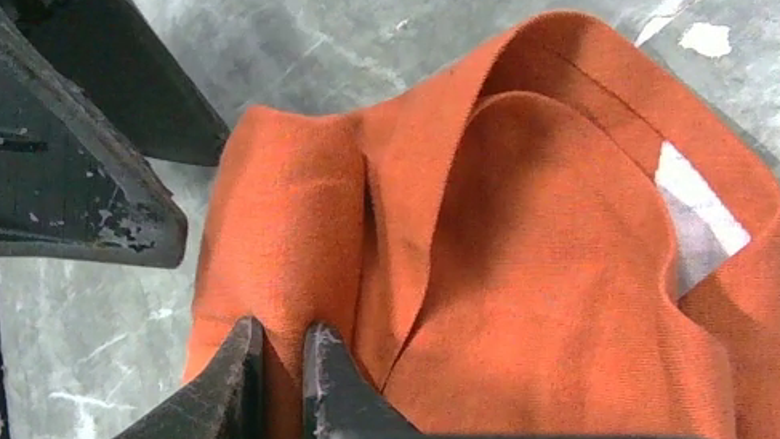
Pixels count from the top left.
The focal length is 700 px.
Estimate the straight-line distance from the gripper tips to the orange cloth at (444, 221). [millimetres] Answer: 40 millimeters.
